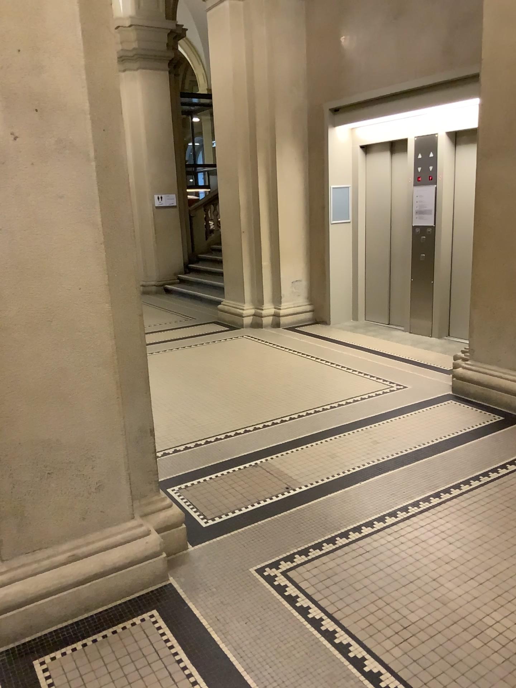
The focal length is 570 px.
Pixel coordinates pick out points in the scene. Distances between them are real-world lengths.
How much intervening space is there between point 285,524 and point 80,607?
1.04 m

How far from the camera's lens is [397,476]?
10.9 ft

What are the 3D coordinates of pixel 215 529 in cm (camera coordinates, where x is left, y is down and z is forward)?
(21, 96, 284)

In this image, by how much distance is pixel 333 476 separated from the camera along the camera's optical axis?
3.37 meters

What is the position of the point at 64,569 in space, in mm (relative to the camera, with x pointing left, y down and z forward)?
(767, 930, 2277)

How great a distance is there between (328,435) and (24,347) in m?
2.38

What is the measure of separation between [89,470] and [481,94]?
3.83 meters

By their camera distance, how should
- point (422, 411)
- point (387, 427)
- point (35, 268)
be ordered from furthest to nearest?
point (422, 411) → point (387, 427) → point (35, 268)

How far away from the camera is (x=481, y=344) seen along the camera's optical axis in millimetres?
4410

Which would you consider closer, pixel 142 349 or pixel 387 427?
pixel 142 349

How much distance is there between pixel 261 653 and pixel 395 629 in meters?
0.51

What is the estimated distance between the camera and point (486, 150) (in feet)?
13.7

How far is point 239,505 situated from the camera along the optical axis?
3080mm

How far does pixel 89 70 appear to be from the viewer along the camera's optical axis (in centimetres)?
220

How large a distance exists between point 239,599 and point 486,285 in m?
3.06

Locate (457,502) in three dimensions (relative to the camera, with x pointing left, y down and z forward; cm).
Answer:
(-105, 87, 299)

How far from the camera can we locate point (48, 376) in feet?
7.14

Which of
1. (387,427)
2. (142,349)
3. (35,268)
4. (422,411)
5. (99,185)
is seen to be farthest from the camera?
(422,411)

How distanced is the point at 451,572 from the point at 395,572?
24 centimetres

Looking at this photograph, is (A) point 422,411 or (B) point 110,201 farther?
(A) point 422,411

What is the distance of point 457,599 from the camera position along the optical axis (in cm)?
228

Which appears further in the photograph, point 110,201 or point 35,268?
point 110,201

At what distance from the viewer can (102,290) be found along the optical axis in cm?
227
